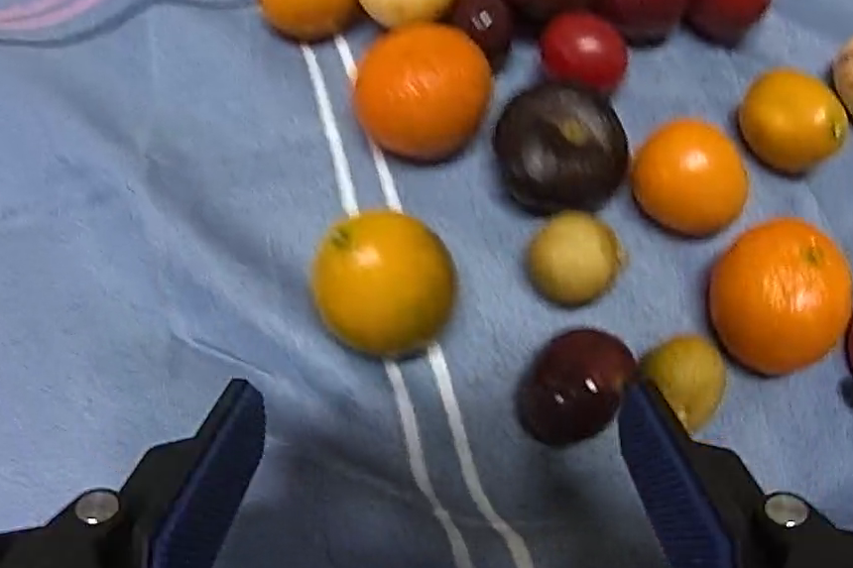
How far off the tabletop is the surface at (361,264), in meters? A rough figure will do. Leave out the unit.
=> 0.03
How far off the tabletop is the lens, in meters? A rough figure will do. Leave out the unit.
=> 0.16
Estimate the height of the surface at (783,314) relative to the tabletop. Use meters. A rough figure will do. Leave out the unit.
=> 0.03
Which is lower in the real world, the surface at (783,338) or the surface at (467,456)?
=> surface at (467,456)
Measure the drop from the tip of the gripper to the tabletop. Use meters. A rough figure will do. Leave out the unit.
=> 0.03
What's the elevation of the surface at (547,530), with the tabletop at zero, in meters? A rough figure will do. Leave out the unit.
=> 0.00
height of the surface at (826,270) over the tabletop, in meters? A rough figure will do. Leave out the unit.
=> 0.03
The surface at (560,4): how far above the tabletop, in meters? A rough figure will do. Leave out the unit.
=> 0.02
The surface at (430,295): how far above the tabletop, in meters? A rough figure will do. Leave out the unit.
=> 0.02
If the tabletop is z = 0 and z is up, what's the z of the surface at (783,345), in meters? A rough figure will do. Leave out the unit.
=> 0.02
